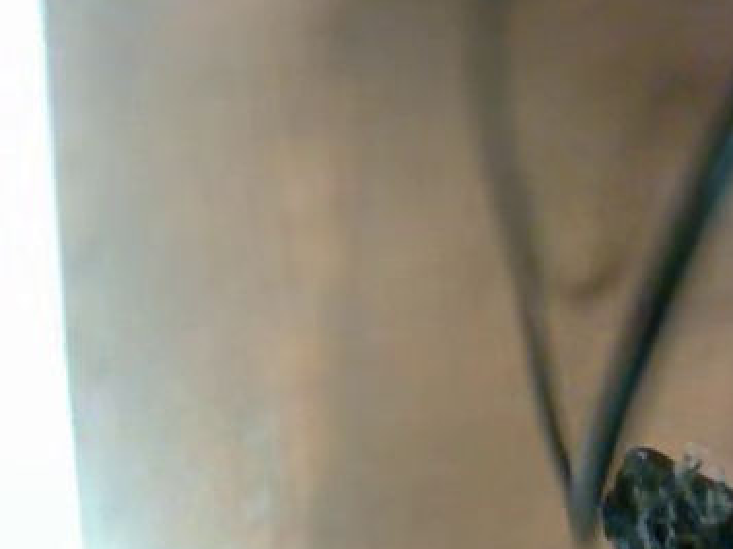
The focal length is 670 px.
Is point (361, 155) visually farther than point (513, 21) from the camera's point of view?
Yes

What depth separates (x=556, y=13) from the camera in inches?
8.20

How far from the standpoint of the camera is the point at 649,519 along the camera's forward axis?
0.300 ft

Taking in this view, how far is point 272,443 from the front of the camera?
0.355 meters

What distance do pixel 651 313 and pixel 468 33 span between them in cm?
10.6

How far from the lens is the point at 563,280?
22.2 cm

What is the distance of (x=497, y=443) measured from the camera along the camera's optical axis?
250 mm

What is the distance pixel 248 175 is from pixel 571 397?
18.5cm

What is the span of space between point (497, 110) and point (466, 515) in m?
0.152

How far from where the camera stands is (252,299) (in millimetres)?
347

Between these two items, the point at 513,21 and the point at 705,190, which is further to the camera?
the point at 513,21

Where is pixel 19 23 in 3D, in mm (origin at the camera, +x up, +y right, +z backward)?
(190, -260, -468)

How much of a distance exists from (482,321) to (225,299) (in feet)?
0.555

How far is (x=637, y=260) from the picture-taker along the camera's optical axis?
205mm

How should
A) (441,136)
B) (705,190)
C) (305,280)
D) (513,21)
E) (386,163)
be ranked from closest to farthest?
(705,190)
(513,21)
(441,136)
(386,163)
(305,280)

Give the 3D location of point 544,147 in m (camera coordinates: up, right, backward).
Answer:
(0.039, 0.054, -0.218)

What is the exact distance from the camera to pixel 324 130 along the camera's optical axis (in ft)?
0.944

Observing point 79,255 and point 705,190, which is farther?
point 79,255

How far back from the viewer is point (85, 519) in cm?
61.9

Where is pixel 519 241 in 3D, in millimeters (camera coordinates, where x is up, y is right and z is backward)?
(11, 49, -230)

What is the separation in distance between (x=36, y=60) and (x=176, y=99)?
19.7 cm

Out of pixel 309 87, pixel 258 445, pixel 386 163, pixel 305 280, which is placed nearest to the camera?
pixel 386 163

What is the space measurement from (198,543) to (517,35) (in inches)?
14.84
